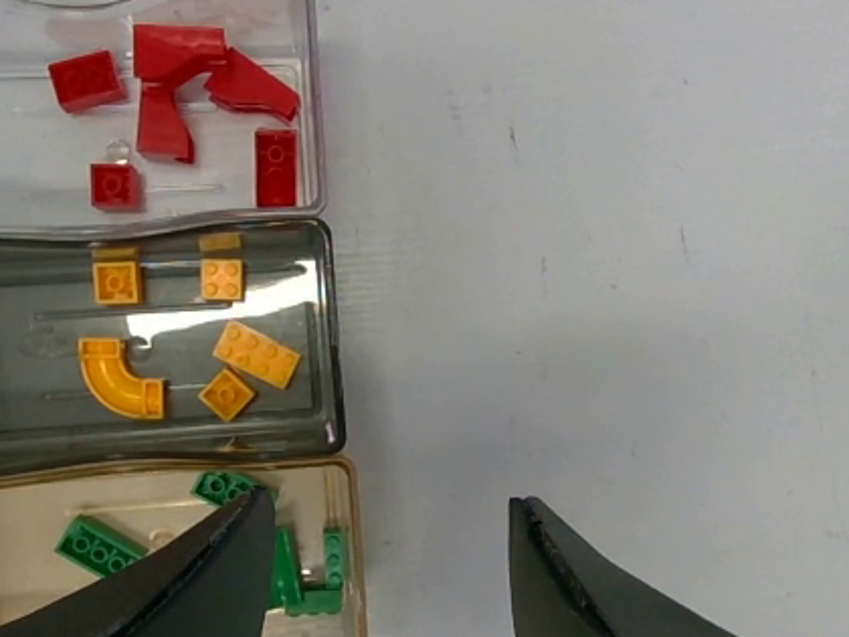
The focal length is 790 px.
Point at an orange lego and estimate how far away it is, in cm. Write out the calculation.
Position in the image: (245, 348)
Edge pixels: (220, 336), (294, 373)
Span in the image = √((294 − 220)² + (373 − 336)²) = 83 px
Real span ≈ 3.3 cm
Depth = focal length × real span ÷ span in the image = 790 × 3.3 ÷ 83 = 31.4 cm
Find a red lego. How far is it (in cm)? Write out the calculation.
Position in the image: (87, 81)
Edge pixels: (55, 90), (116, 74)
Span in the image = √((116 − 55)² + (90 − 74)²) = 63 px
Real span ≈ 2.4 cm
Depth = focal length × real span ÷ span in the image = 790 × 2.4 ÷ 63 = 30.1 cm
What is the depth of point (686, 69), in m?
0.34
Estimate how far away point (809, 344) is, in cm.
35.8
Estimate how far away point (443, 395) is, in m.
0.34
